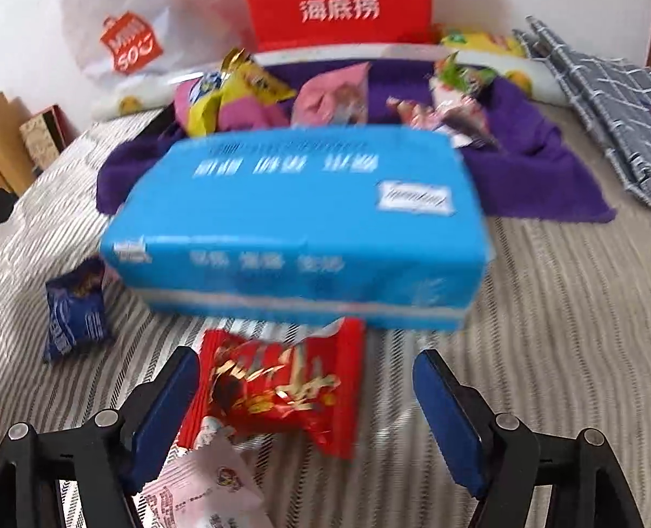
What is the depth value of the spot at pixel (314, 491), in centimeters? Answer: 10.1cm
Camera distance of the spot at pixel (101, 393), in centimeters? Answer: 12.9cm
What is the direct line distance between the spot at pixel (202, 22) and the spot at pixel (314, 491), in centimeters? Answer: 47.8cm
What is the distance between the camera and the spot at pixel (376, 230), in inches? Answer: 4.1in
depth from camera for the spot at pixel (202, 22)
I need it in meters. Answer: 0.324m
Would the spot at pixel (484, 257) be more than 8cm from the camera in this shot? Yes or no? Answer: yes
